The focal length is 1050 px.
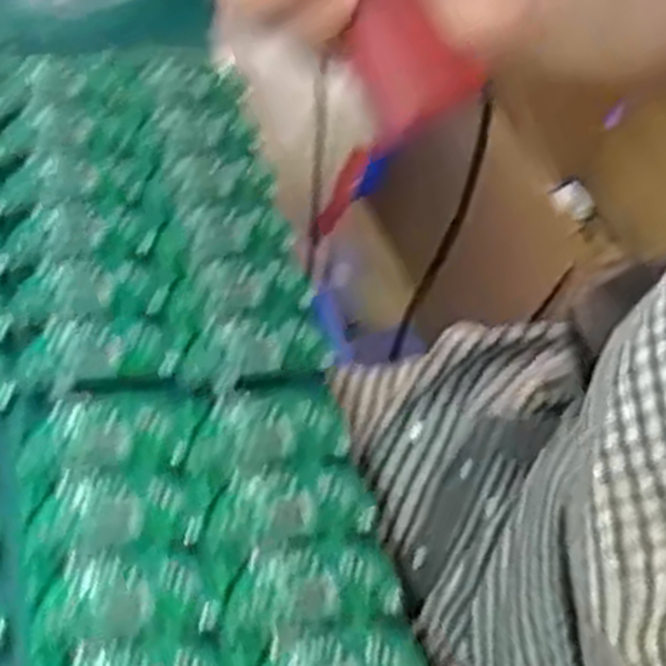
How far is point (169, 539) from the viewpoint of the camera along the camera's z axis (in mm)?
297

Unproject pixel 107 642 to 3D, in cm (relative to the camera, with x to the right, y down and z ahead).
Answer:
(-5.8, 7.9, 27.7)

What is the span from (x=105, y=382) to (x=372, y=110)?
0.379ft

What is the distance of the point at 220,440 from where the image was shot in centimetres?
31.6

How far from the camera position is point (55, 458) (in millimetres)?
303

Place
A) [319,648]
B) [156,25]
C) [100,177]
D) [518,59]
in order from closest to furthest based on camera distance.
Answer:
[319,648], [518,59], [100,177], [156,25]

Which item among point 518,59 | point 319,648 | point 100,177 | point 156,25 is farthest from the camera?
point 156,25

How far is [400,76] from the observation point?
0.305m

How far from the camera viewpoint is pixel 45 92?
0.382 meters

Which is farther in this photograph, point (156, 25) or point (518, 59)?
point (156, 25)

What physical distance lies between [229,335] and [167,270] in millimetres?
32

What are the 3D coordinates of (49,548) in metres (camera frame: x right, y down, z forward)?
(-0.077, 0.058, 0.289)

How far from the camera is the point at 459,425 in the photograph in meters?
0.464

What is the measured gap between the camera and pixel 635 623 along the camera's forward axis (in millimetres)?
252

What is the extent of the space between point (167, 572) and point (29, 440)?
0.056 meters

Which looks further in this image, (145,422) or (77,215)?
(77,215)

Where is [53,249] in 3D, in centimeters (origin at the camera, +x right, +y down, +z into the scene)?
(-9.3, -2.8, 34.3)

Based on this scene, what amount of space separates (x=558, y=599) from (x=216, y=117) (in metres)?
0.211

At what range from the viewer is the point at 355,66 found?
297mm

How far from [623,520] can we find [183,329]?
146 mm

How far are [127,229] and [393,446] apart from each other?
0.537 feet

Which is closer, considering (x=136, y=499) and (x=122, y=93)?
(x=136, y=499)

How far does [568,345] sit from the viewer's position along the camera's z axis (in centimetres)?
52.0
